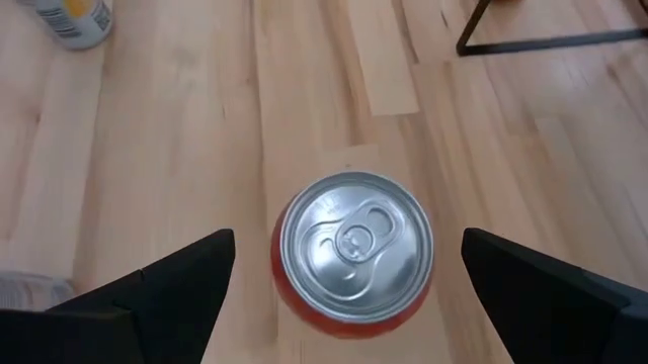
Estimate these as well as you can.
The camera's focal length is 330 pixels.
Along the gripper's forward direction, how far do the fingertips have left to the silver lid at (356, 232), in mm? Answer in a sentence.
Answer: Looking down the gripper's axis, the fingertips are behind the silver lid at (356, 232) by 8 mm.
